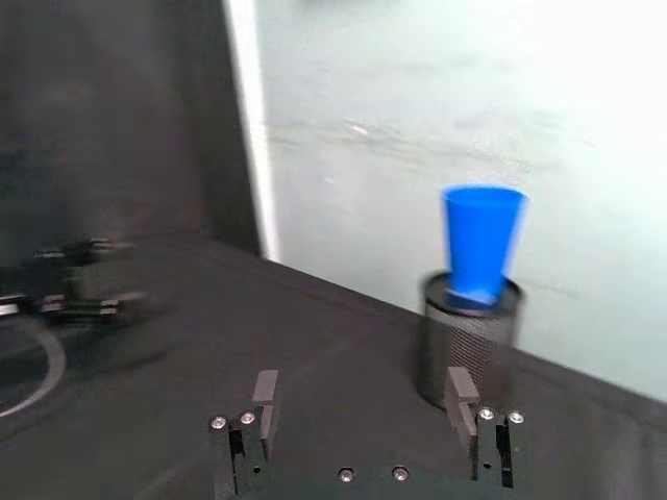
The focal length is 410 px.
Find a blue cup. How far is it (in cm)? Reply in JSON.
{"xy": [483, 213], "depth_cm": 30.5}
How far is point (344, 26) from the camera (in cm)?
77.0
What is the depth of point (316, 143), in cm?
91.7
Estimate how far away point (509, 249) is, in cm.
32.5
